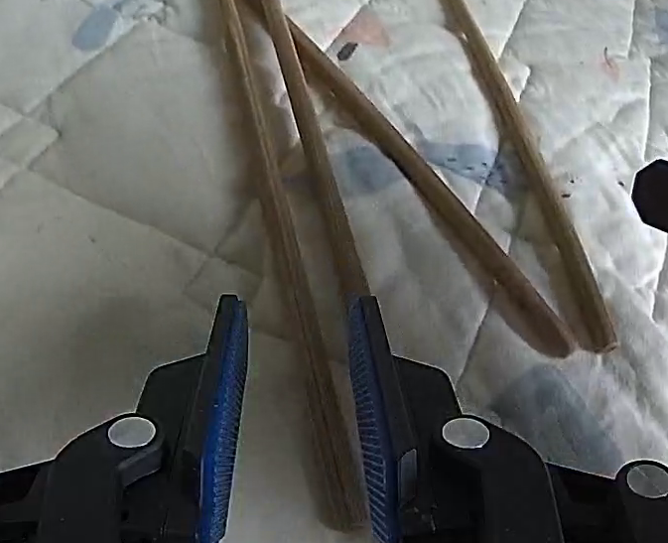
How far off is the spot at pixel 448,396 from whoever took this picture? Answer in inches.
Around 3.7 in.

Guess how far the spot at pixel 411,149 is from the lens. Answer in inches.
Around 7.7 in.

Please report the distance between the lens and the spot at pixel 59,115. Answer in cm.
Around 17.2 cm.

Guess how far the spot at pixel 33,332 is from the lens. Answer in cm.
Around 13.7 cm.

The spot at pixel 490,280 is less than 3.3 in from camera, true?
No.

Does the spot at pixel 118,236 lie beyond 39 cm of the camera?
No.

